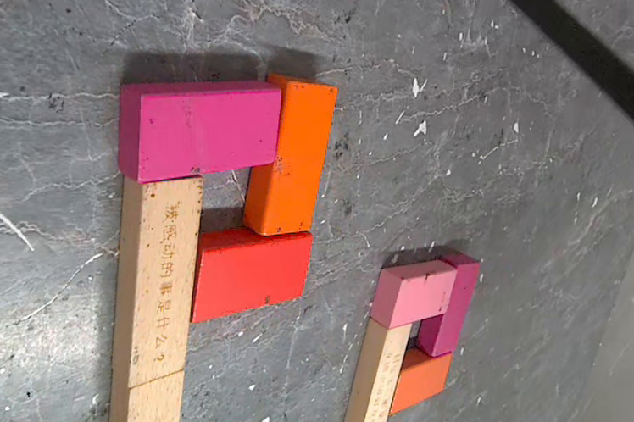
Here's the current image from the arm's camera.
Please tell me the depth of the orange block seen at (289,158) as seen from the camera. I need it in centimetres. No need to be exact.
about 23 centimetres
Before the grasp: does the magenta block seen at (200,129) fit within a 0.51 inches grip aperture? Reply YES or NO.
NO
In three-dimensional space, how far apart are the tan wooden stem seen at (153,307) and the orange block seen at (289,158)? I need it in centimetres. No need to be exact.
about 8 centimetres
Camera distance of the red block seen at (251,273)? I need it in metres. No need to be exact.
about 0.23 metres
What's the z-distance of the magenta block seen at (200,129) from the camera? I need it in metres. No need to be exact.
about 0.20 metres
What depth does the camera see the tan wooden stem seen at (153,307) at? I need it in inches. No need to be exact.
about 8 inches
